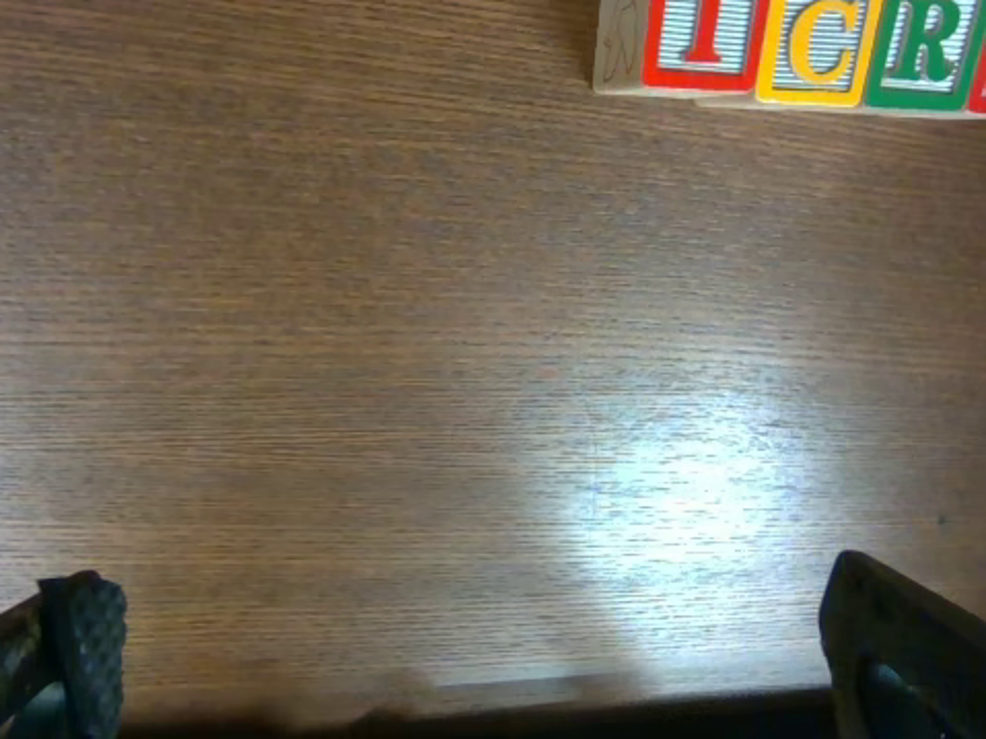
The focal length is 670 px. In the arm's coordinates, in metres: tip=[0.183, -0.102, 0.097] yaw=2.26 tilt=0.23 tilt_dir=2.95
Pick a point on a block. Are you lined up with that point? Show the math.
Block: at (678, 42)
Where the gripper would land: (383, 368)
Offset right in the image ≈ 0.068 m
Offset up in the image ≈ 0.087 m
Image right, in the arm's axes = (cos(yaw), sin(yaw)) = (cos(2.26), sin(2.26)) = (-0.636, 0.772)
Image up, in the arm's axes = (-sin(yaw), cos(yaw)) = (-0.772, -0.636)
Move = offset right * image right + offset up * image up = 0.068 * (-0.636, 0.772) + 0.087 * (-0.772, -0.636) = (-0.110, -0.003) m
Target = tip + move = (0.183, -0.102) + (-0.110, -0.003) = (0.073, -0.105) m
Length of the move = sqrt((-0.110)^2 + (-0.003)^2) = 0.110 m
Lined up (within 0.02 m)? 0.110 >= 0.02, so no
